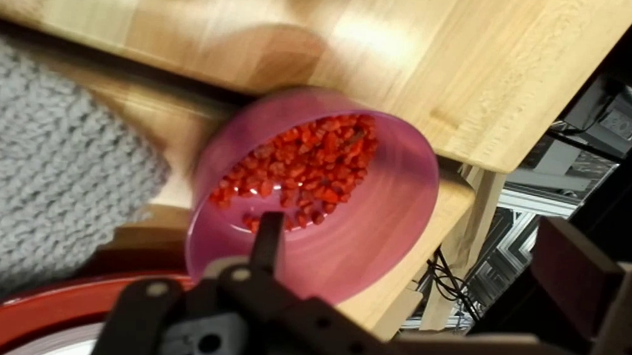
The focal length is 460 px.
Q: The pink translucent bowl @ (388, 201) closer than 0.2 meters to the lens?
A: No
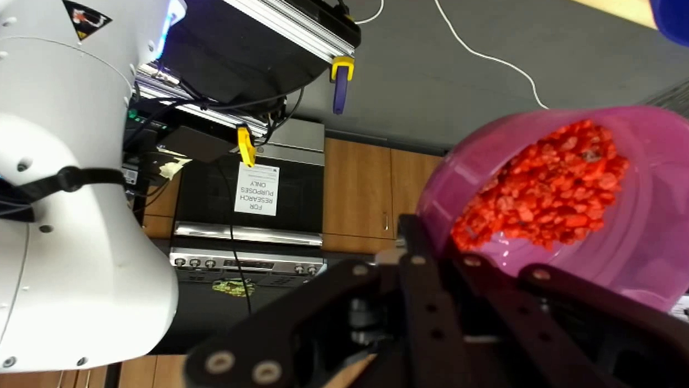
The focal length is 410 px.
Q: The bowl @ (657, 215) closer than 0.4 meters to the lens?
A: Yes
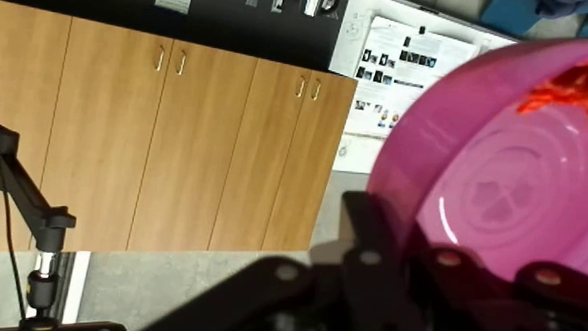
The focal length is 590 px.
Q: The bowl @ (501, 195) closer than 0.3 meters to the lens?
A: Yes
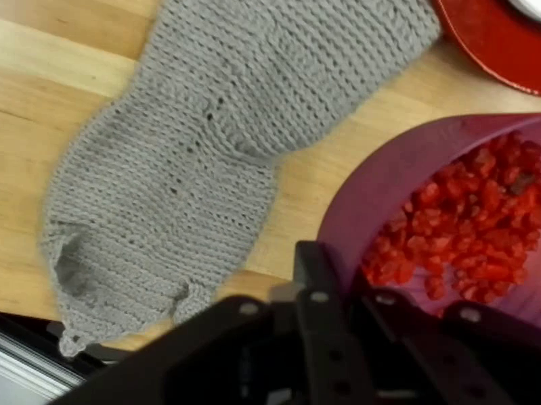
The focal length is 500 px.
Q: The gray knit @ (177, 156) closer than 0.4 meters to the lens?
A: Yes
